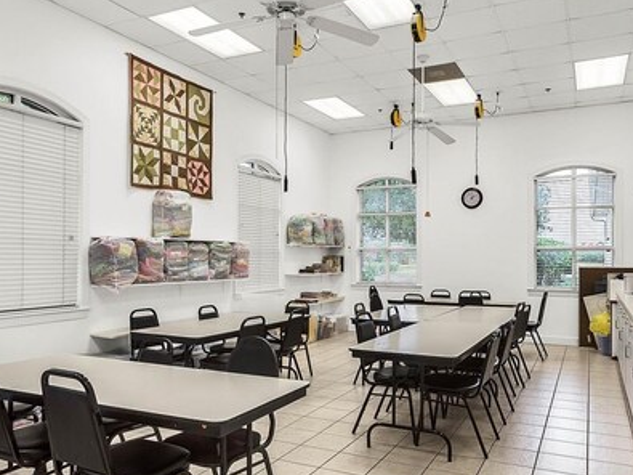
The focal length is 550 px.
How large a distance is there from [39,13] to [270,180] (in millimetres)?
4237

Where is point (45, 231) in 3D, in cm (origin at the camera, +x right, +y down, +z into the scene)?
(-258, -5, 530)

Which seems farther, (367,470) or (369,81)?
(369,81)

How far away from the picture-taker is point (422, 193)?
390 inches

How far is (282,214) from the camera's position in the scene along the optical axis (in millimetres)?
9106

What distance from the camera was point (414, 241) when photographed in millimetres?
10056

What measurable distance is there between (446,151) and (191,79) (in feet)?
15.5

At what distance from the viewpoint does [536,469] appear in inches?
144

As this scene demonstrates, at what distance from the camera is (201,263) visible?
22.1ft

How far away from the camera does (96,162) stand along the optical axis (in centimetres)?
578

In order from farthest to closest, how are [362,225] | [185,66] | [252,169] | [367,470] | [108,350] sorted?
[362,225] → [252,169] → [185,66] → [108,350] → [367,470]

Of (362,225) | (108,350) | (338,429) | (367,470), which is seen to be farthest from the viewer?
(362,225)

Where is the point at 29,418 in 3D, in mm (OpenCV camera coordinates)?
(-2124, 1340, 4105)

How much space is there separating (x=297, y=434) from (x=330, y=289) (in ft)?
19.4

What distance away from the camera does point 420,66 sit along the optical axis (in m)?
6.86

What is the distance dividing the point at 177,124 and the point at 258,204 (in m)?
2.10

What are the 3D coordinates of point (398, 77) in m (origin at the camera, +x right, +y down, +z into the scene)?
(1.11, -2.15, 7.36)

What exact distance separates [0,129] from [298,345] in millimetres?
3534

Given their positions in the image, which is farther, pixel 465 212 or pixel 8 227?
pixel 465 212

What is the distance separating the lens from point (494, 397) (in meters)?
4.96

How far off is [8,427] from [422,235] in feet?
26.4

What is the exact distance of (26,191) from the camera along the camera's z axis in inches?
202

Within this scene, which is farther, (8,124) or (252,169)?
(252,169)
